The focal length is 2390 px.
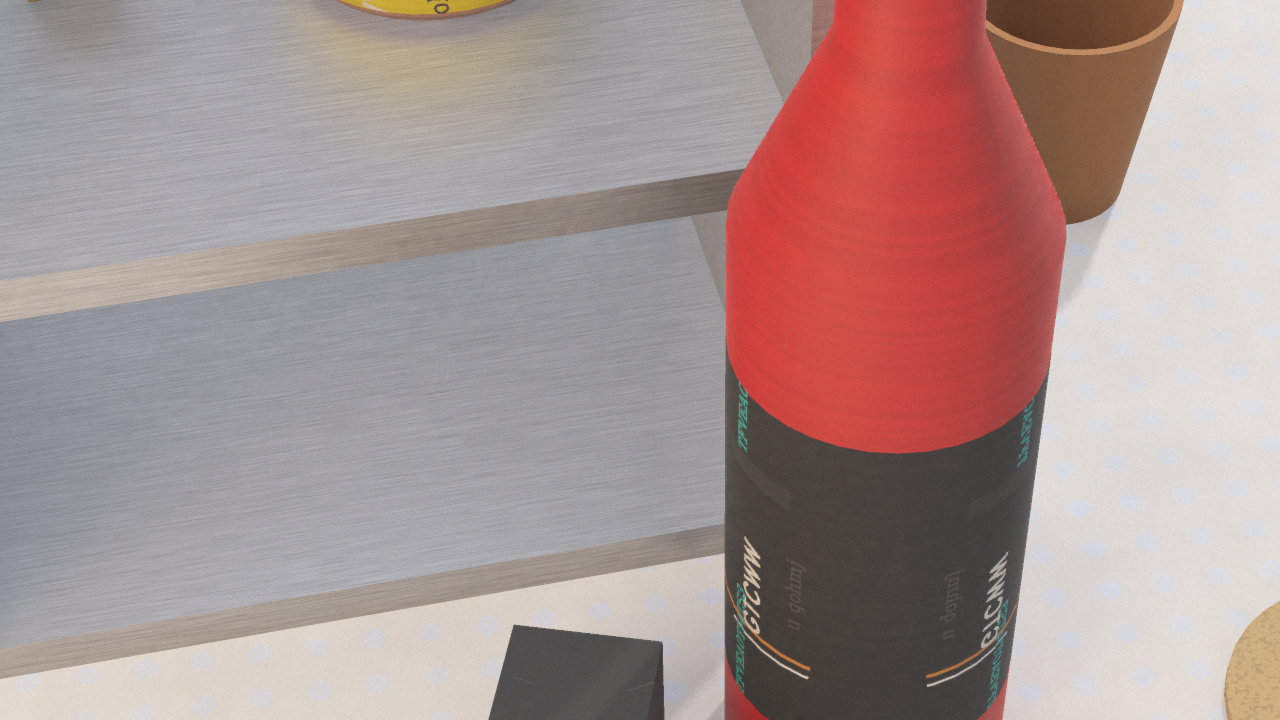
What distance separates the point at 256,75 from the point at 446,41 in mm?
53

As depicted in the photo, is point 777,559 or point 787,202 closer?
point 787,202

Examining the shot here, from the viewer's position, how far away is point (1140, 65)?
0.77 metres

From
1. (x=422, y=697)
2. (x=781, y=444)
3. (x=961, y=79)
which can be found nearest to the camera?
(x=961, y=79)

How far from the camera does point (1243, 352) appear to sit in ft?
2.53

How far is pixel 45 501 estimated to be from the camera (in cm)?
71.7

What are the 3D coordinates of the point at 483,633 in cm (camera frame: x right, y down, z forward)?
(-4.5, 7.9, 69.3)

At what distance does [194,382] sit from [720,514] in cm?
17.5

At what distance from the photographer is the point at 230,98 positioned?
2.098ft

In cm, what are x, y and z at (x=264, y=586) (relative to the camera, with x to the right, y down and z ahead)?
(-10.9, 6.5, 69.0)

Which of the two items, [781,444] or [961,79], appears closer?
[961,79]

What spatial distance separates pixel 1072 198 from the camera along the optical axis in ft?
2.65

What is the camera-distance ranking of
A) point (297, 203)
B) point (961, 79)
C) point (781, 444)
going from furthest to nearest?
point (297, 203)
point (781, 444)
point (961, 79)

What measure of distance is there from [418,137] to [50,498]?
7.12 inches

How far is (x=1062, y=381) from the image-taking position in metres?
0.76

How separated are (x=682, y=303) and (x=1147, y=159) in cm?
18.7

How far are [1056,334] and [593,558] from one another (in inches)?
7.12

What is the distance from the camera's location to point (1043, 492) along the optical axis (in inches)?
28.68

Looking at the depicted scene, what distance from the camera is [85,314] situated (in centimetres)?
77.7

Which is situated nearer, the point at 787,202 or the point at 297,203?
the point at 787,202

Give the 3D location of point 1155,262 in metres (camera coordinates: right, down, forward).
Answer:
(0.174, -0.033, 0.804)

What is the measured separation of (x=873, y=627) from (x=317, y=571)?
0.19m

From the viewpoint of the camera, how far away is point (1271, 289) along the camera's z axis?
793 millimetres
